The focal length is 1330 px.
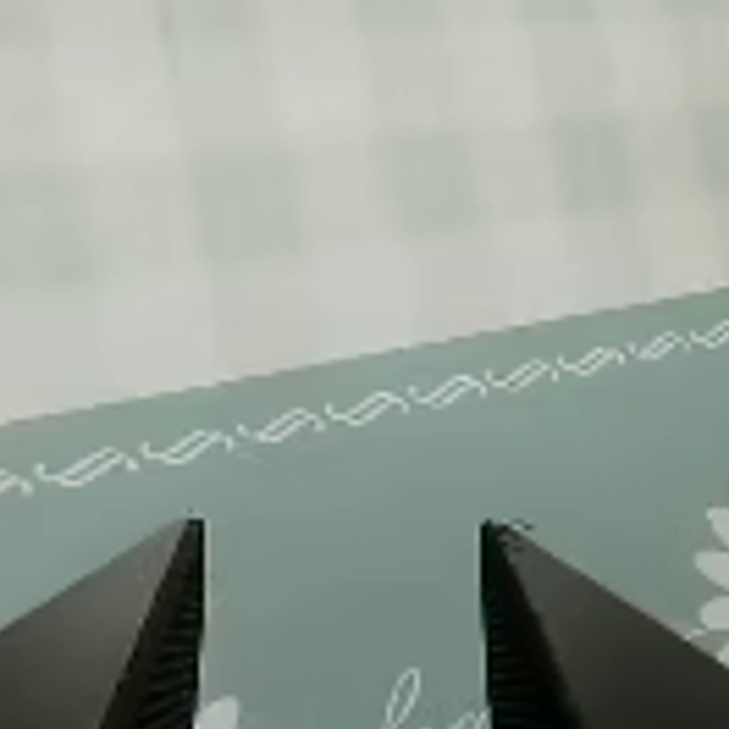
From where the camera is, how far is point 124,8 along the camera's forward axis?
0.442 m

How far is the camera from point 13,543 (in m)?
0.398

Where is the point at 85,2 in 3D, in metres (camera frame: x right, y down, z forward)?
(-0.092, -0.119, 0.436)

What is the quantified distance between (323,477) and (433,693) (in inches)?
3.29

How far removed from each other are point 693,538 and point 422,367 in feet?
0.447

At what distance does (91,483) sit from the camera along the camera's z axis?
41.2cm

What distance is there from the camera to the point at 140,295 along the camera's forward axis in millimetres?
430

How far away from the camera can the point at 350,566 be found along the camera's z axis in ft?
1.473

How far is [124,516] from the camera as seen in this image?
415mm

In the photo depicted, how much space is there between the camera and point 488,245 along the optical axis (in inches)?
19.59

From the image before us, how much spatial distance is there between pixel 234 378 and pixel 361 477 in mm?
57

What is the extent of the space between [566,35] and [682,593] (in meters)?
0.226

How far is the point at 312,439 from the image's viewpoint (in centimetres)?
45.0

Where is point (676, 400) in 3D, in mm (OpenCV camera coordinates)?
(124, 14, 530)

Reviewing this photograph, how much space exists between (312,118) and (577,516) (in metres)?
0.176

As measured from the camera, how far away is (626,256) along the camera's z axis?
0.528 m

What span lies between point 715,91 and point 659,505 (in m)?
0.182

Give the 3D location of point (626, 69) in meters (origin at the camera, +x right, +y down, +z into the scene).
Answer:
(0.107, -0.121, 0.544)
